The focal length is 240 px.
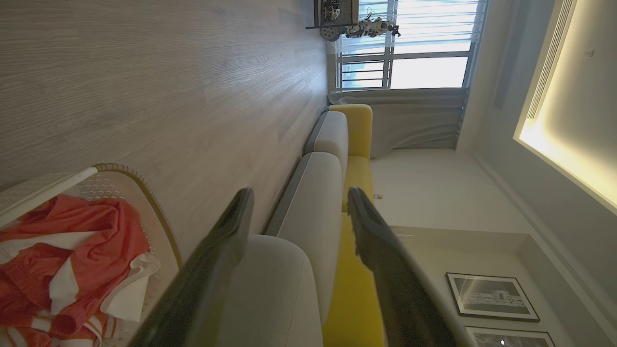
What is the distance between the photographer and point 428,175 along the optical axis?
328.9 cm

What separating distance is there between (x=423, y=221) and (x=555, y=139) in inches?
67.18

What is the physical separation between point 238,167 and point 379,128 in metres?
3.22

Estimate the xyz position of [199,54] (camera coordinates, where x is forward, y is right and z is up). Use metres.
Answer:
(0.710, -0.325, 0.337)

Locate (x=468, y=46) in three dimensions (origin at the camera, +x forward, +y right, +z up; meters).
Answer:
(3.219, 2.260, 1.674)

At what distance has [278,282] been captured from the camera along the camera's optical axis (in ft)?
2.01

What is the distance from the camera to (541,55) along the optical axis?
2382 mm

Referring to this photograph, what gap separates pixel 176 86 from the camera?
24.50 inches

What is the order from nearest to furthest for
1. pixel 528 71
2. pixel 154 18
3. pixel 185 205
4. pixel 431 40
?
pixel 154 18, pixel 185 205, pixel 528 71, pixel 431 40

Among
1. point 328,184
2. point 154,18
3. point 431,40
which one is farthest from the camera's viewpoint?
point 431,40

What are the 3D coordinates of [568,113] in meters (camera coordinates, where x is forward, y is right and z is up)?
(2.298, 2.712, 0.535)

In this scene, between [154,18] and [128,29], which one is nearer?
[128,29]

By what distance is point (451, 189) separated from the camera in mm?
2957

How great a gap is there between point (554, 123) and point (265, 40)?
125.65 inches

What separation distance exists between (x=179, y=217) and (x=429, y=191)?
3000 millimetres

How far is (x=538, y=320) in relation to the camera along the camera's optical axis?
1.83 metres

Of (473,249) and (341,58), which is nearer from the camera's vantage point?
(473,249)

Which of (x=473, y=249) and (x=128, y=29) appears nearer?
(x=128, y=29)

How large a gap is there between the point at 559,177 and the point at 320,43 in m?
2.98

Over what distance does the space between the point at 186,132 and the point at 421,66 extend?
3.76m

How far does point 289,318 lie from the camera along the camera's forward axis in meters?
0.55

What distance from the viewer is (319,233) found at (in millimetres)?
1132

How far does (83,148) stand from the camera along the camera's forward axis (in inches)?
15.95
